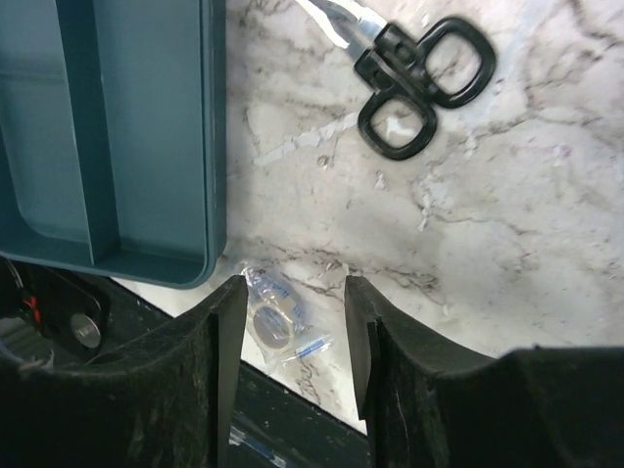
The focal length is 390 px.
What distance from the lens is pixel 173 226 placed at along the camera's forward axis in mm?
233

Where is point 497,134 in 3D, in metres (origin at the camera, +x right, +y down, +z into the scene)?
(0.078, -0.042, 0.162)

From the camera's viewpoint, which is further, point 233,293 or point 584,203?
point 584,203

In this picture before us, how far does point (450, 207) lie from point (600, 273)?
0.227 feet

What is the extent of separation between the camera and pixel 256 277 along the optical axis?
0.756 ft

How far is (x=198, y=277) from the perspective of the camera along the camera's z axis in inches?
8.26

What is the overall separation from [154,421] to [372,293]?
0.075 metres

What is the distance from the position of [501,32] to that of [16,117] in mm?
265

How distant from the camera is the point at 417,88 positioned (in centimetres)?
16.4

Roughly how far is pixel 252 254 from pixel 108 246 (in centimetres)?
9.1

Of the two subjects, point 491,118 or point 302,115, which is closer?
point 491,118

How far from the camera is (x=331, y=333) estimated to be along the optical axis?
0.737ft

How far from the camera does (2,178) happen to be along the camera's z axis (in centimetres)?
24.0

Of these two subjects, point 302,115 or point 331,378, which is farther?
point 331,378

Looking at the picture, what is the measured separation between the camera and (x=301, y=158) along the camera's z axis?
0.197 meters

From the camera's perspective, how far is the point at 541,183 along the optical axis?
0.530ft

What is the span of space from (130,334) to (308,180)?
0.194 m

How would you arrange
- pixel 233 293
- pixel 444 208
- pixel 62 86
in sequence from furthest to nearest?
1. pixel 62 86
2. pixel 444 208
3. pixel 233 293

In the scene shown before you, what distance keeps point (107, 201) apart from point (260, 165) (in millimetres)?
100

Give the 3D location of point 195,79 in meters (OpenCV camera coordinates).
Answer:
(-0.060, -0.079, 0.198)

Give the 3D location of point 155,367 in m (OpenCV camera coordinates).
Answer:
(-0.027, 0.023, 0.066)

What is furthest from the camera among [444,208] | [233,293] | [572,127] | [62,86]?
[62,86]

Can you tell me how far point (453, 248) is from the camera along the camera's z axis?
184 millimetres
